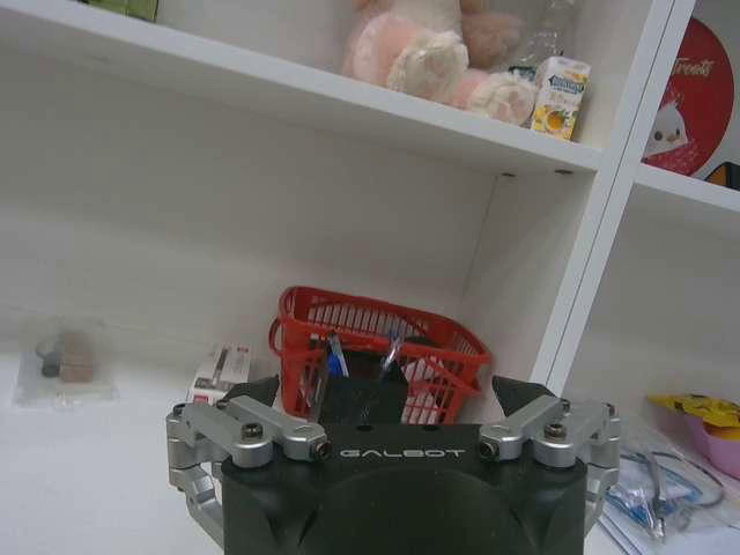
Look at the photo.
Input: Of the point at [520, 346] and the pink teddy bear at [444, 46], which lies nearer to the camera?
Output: pink teddy bear at [444, 46]
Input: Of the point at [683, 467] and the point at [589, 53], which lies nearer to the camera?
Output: point at [589, 53]
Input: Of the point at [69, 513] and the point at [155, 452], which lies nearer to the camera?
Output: point at [69, 513]
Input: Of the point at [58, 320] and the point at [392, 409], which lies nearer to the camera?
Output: point at [392, 409]
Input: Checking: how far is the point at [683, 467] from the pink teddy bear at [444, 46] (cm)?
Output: 52.4
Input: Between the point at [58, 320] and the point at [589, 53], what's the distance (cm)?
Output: 66.3
